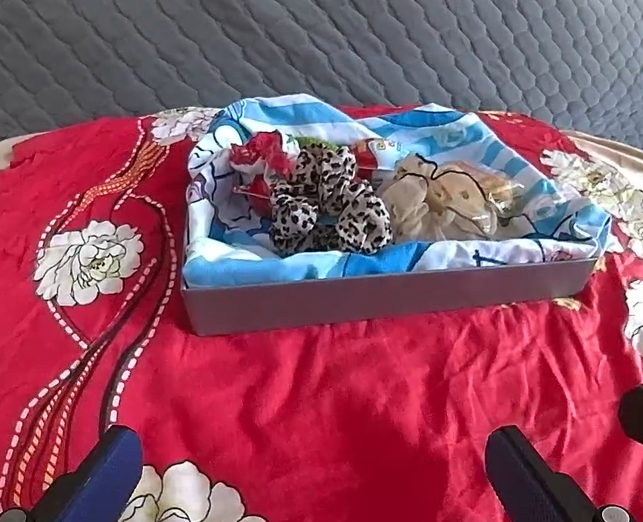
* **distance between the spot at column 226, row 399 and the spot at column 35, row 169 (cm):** 35
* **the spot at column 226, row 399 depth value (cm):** 21
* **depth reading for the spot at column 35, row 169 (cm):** 36
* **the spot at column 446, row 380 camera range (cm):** 22
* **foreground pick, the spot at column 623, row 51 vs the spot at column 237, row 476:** spot at column 237, row 476
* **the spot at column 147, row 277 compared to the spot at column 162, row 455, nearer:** spot at column 162, row 455
